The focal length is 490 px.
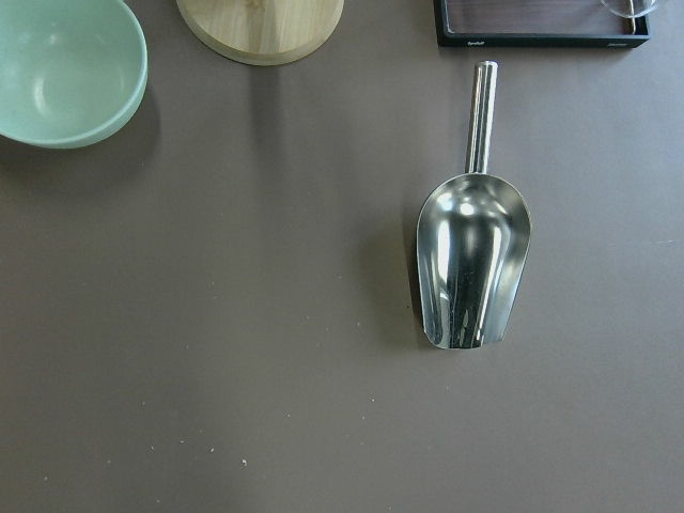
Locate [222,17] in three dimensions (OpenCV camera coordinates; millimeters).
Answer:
(-104, -206, 428)

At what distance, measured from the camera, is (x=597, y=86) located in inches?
19.01

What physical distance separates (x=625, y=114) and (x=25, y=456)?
60.3 cm

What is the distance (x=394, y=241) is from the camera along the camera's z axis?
0.434 meters

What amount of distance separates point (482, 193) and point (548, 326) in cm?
13.8

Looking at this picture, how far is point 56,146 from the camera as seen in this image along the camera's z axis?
1.176ft

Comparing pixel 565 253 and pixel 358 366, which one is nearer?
pixel 358 366

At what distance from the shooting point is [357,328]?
0.419 m

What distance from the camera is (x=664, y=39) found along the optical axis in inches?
19.74

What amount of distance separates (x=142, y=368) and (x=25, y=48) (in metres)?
0.269

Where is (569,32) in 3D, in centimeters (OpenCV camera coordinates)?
(21.9, -21.6, 47.8)

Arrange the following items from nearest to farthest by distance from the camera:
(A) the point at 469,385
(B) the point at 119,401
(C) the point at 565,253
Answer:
(B) the point at 119,401
(A) the point at 469,385
(C) the point at 565,253

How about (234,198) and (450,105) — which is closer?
(234,198)

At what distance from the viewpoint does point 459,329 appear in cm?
41.7

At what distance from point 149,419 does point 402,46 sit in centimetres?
39.0

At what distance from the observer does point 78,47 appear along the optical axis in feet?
1.316

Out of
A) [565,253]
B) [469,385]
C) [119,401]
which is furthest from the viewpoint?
[565,253]

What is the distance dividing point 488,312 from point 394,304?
7.8cm

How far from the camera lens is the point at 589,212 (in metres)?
0.463

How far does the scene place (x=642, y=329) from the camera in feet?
1.492

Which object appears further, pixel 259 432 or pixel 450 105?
pixel 450 105

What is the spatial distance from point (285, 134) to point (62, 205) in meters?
0.192

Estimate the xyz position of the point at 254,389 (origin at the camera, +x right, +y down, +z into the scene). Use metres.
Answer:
(-0.072, 0.109, 0.401)
